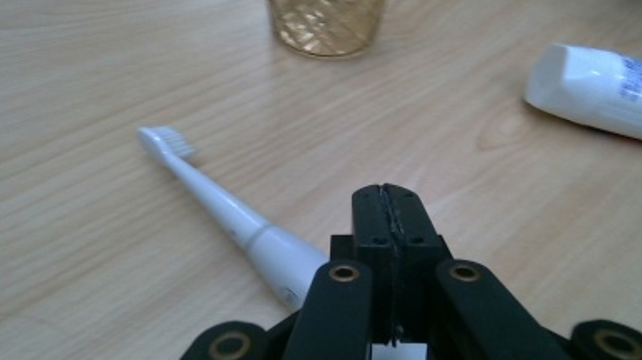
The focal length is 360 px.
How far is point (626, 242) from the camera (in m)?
0.175
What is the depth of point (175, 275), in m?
0.146
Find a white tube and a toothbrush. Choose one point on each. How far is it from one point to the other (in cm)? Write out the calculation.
White tube: pixel (597, 87), depth ≈ 18.8 cm
Toothbrush: pixel (285, 257), depth ≈ 12.0 cm
Difference across the image ≈ 17.0 cm
Depth difference = 18.8 − 12.0 = 6.8 cm
Distance = √(difference across the image² + depth difference²) = √(17.0² + 6.8²) = 18.3 cm
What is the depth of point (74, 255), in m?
0.146
